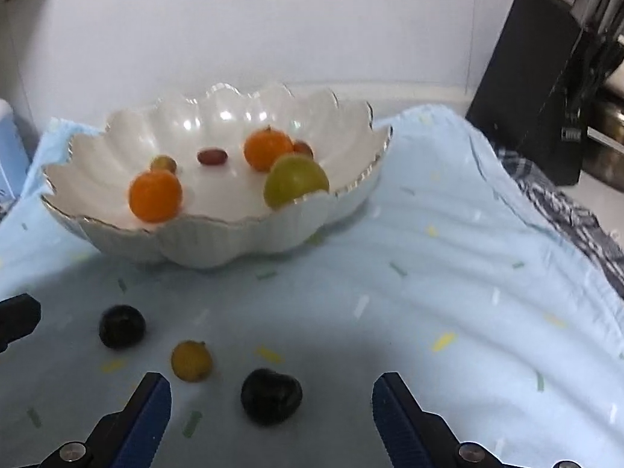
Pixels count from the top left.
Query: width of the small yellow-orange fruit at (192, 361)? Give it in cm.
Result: 2.3 centimetres.
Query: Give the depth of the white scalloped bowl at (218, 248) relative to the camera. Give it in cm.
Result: 20.7 centimetres.
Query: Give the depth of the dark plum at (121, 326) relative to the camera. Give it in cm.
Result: 20.0 centimetres.
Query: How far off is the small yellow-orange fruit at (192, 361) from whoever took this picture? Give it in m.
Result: 0.183 metres.
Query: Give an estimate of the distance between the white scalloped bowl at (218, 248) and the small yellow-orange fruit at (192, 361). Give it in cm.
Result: 6.4 centimetres.
